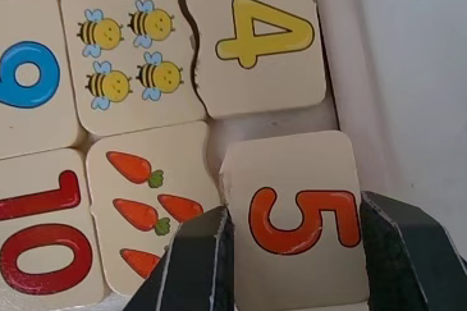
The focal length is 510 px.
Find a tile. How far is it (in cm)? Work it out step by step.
Location: (291, 187)
Endpoints: (284, 137), (305, 307)
Span in pixels = sqrt((305 - 284)^2 + (307 - 137)^2) = 171 px
True span: about 3.4 cm
Distance = focal length * true span / span in pixels = 510 * 3.4 / 171 = 10.1 cm
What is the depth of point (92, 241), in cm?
11.1
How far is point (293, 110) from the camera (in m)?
0.111
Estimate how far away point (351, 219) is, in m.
0.096
